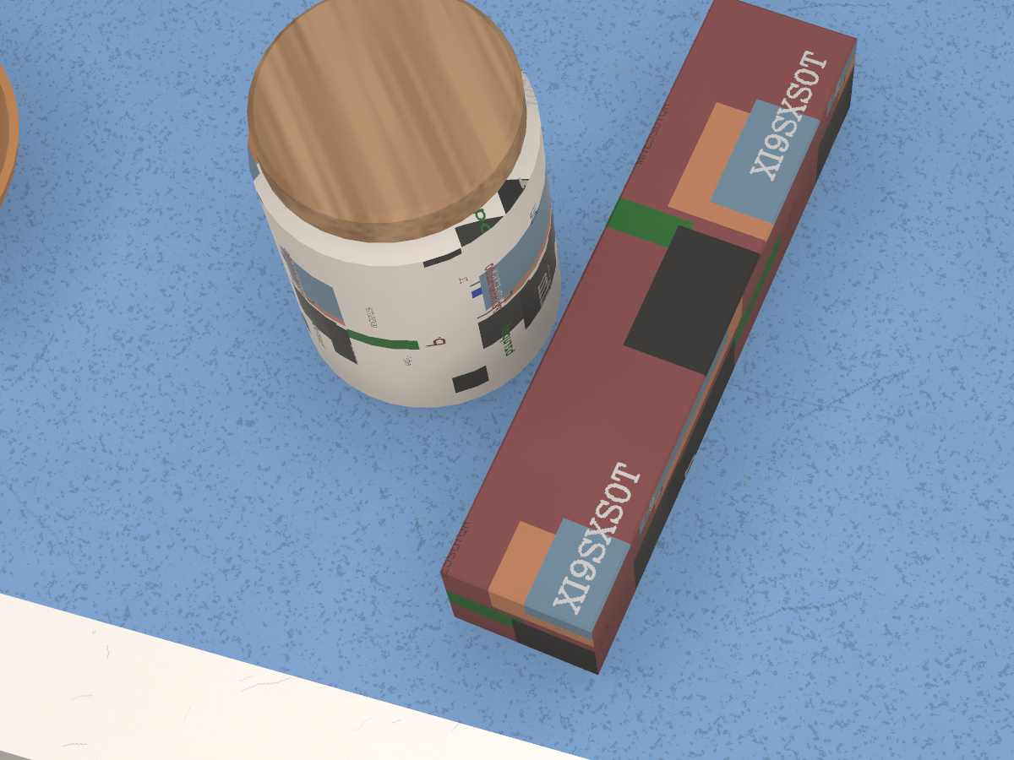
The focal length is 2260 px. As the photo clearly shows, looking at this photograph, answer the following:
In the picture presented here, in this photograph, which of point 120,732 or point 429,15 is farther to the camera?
point 429,15

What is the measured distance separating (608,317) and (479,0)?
15.1 cm

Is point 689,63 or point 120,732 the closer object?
point 120,732

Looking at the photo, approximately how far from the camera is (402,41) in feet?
1.99

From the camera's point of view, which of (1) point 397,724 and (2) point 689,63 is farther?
(2) point 689,63

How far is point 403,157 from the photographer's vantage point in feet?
1.94

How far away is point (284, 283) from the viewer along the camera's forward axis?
714 mm

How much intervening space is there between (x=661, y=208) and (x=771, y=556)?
10.7 centimetres

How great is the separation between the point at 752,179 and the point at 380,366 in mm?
123

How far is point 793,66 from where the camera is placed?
0.68m

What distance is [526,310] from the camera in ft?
2.16

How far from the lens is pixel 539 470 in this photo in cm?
63.6

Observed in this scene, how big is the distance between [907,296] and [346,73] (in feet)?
0.65

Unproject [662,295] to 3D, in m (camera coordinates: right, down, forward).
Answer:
(0.045, -0.025, 0.655)

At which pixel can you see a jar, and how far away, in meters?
(407,195), 0.586 meters

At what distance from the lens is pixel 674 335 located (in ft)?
2.13

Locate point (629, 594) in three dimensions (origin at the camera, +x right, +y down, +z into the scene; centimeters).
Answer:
(3.5, 6.2, 65.2)

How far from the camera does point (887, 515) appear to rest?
26.19 inches
